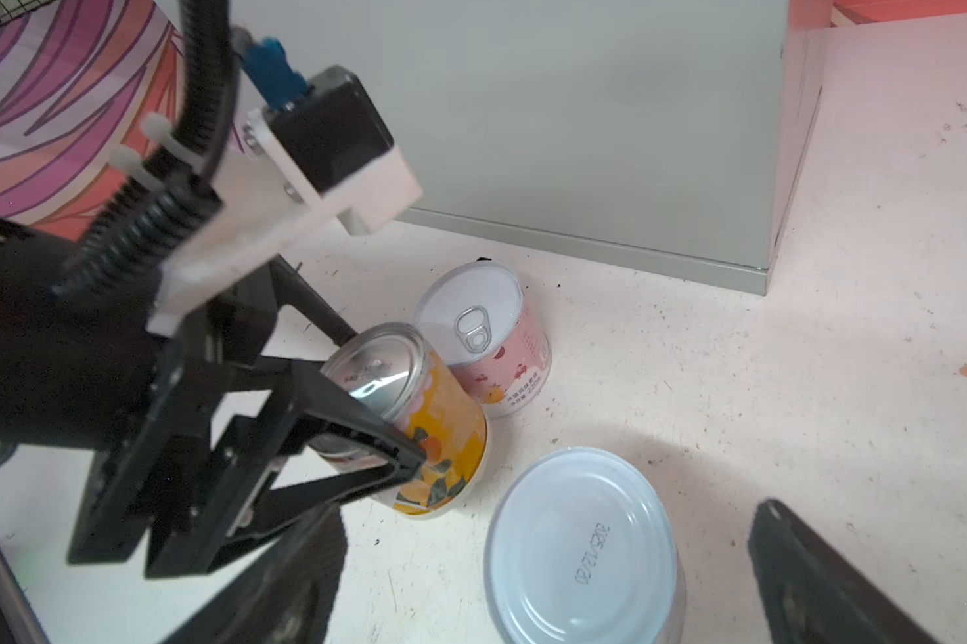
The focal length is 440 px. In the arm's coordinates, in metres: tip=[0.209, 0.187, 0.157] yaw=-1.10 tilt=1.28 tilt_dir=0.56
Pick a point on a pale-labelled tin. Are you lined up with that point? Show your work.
Pale-labelled tin: at (584, 570)
Going straight down, the gripper lands at: (616, 613)
Gap right in the picture ≈ -0.011 m
Gap up in the picture ≈ 0.012 m
Picture right, in the arm's axes = (cos(yaw), sin(yaw)) = (cos(-1.10), sin(-1.10)) = (0.454, -0.891)
Picture up, in the arm's axes = (-sin(yaw), cos(yaw)) = (0.891, 0.454)
Move = gap right × picture right + gap up × picture up = -0.011 × (0.454, -0.891) + 0.012 × (0.891, 0.454) = (0.006, 0.015) m
Goal = tip + move = (0.209, 0.187) + (0.006, 0.015) = (0.215, 0.202) m
Distance to move = √(0.006² + 0.015²) = 0.016 m
Lined up (within 0.02 m)? 0.016 < 0.02, so yes
